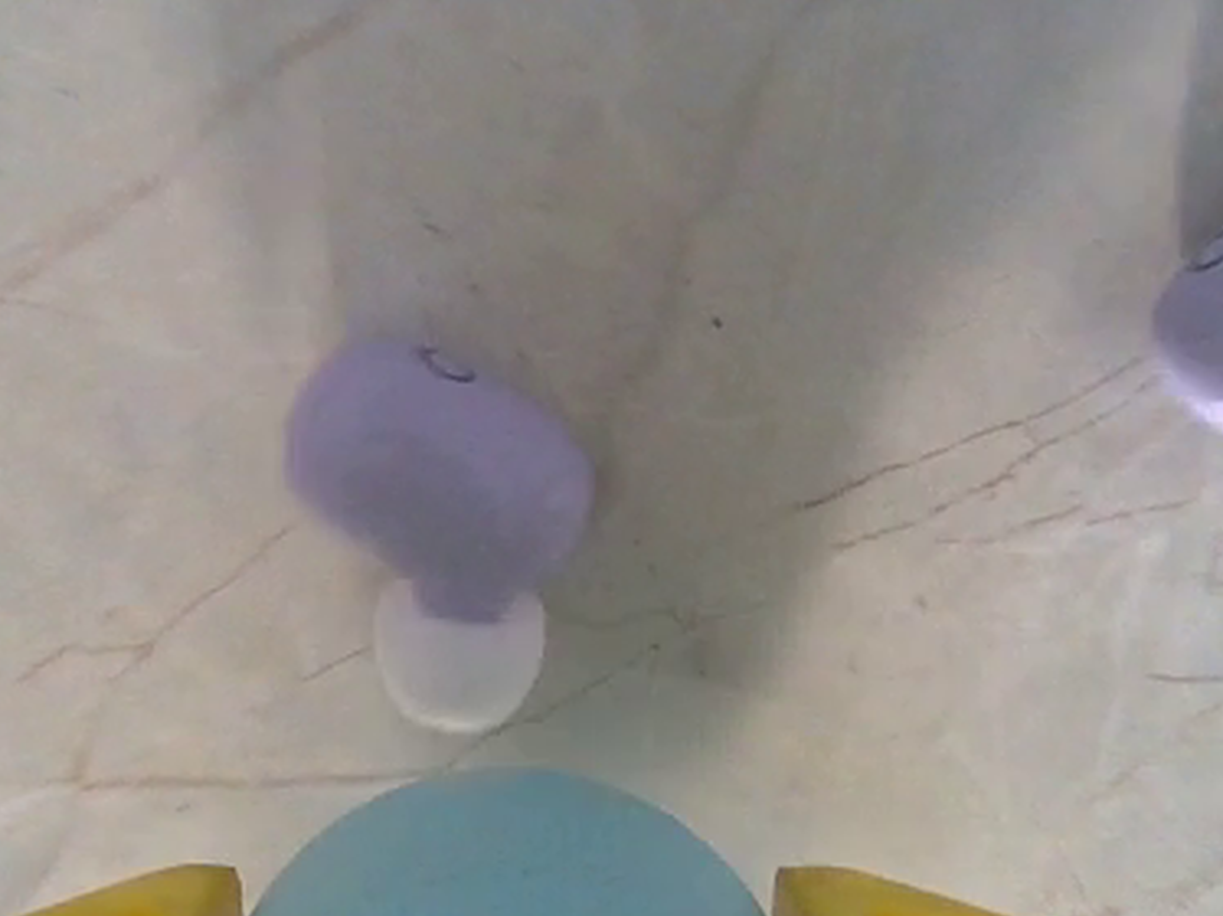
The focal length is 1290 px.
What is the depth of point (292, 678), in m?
0.10
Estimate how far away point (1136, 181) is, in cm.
8.8
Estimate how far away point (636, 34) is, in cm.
8.7
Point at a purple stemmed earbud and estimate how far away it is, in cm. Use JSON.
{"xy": [420, 456], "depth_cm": 8.6}
